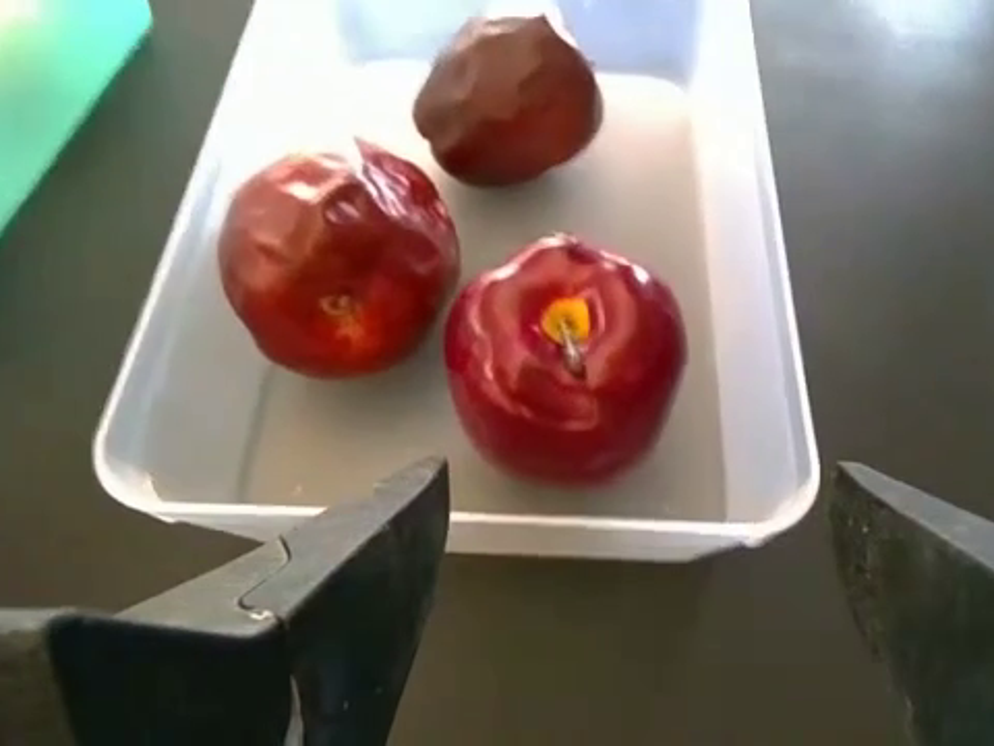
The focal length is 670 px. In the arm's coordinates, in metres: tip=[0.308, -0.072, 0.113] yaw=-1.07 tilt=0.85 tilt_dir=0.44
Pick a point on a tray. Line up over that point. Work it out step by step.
Tray: pixel (239, 444)
Going straight down, the gripper lands at: (573, 619)
Gap right in the picture: about -0.112 m
Gap up in the picture: about 0.053 m
Picture right, in the arm's axes = (cos(yaw), sin(yaw)) = (cos(-1.07), sin(-1.07)) = (0.480, -0.877)
Picture up, in the arm's axes = (-sin(yaw), cos(yaw)) = (0.877, 0.480)
Move = gap right * picture right + gap up * picture up = -0.112 * (0.480, -0.877) + 0.053 * (0.877, 0.480) = (-0.007, 0.124) m
Target = tip + move = (0.308, -0.072) + (-0.007, 0.124) = (0.301, 0.052) m
Distance to move = sqrt((-0.007)^2 + 0.124^2) = 0.124 m
Lined up already (within 0.02 m)? 0.124 >= 0.02, so no
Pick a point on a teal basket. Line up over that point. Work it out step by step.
Teal basket: pixel (1, 83)
Going straight down, the gripper lands at: (573, 619)
Gap right in the picture: about -0.225 m
Gap up in the picture: about 0.193 m
Picture right, in the arm's axes = (cos(yaw), sin(yaw)) = (cos(-1.07), sin(-1.07)) = (0.480, -0.877)
Picture up, in the arm's axes = (-sin(yaw), cos(yaw)) = (0.877, 0.480)
Move = gap right * picture right + gap up * picture up = -0.225 * (0.480, -0.877) + 0.193 * (0.877, 0.480) = (0.061, 0.290) m
Target = tip + move = (0.308, -0.072) + (0.061, 0.290) = (0.369, 0.218) m
Distance to move = sqrt(0.061^2 + 0.290^2) = 0.296 m
Lined up already (within 0.02 m)? 0.296 >= 0.02, so no
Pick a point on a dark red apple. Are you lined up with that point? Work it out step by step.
Dark red apple: pixel (566, 349)
Going straight down, the gripper lands at: (573, 619)
Gap right in the picture: about -0.006 m
Gap up in the picture: about 0.056 m
Picture right, in the arm's axes = (cos(yaw), sin(yaw)) = (cos(-1.07), sin(-1.07)) = (0.480, -0.877)
Picture up, in the arm's axes = (-sin(yaw), cos(yaw)) = (0.877, 0.480)
Move = gap right * picture right + gap up * picture up = -0.006 * (0.480, -0.877) + 0.056 * (0.877, 0.480) = (0.046, 0.032) m
Target = tip + move = (0.308, -0.072) + (0.046, 0.032) = (0.354, -0.040) m
Distance to move = sqrt(0.046^2 + 0.032^2) = 0.056 m
Lined up (within 0.02 m)? 0.056 >= 0.02, so no
